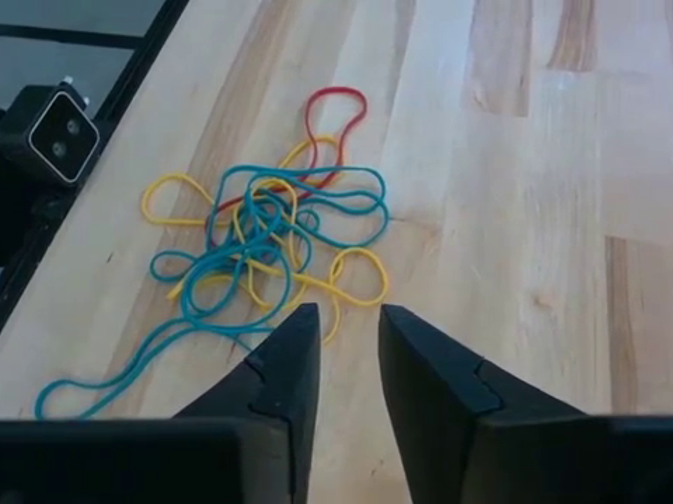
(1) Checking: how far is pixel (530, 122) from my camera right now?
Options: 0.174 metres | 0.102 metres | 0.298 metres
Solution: 0.298 metres
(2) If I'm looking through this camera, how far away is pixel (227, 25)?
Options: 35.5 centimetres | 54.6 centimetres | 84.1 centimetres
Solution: 35.5 centimetres
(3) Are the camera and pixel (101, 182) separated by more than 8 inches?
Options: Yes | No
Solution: Yes
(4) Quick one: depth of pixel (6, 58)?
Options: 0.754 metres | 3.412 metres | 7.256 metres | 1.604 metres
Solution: 1.604 metres
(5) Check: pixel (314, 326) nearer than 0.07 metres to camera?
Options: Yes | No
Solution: No
